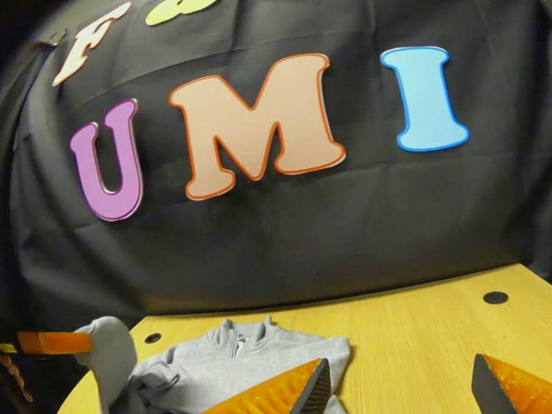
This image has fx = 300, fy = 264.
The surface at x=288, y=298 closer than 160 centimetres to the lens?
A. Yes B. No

A. Yes

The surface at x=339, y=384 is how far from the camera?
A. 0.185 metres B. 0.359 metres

B. 0.359 metres

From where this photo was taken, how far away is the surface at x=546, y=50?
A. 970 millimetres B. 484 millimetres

B. 484 millimetres

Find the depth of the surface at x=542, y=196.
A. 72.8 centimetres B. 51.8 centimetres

B. 51.8 centimetres

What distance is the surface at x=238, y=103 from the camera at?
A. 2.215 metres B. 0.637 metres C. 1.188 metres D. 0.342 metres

B. 0.637 metres

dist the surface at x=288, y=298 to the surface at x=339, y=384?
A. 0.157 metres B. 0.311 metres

B. 0.311 metres

